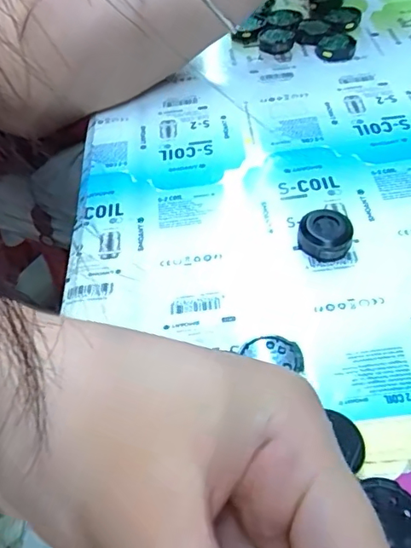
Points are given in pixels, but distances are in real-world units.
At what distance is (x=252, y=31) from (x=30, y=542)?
1.345 feet

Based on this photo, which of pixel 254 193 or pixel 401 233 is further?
pixel 254 193

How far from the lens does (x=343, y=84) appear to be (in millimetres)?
404

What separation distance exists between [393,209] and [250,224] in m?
0.085

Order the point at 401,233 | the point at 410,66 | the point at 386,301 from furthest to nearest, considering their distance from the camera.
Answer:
the point at 410,66, the point at 401,233, the point at 386,301

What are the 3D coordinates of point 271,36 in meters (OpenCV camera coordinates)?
(0.056, -0.202, 0.446)

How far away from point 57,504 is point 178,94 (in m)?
0.367

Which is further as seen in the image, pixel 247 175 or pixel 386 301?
pixel 247 175

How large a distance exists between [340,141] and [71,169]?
387 mm

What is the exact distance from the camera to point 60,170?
25.88 inches

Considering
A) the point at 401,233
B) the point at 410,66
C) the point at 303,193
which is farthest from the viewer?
the point at 410,66

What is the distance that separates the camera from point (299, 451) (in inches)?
4.15

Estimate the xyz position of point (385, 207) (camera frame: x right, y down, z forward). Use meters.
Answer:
(0.108, -0.040, 0.319)

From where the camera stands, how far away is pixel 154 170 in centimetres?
35.9

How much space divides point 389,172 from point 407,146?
0.105 feet

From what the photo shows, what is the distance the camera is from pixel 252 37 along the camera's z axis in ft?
1.499

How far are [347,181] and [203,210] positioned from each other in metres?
0.093

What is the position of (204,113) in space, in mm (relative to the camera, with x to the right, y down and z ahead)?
(-1, -120, 397)

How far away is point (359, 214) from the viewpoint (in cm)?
31.6

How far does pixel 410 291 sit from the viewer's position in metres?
0.274

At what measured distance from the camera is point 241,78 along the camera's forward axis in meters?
0.429

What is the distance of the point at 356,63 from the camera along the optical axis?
425 millimetres

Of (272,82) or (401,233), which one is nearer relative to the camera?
(401,233)
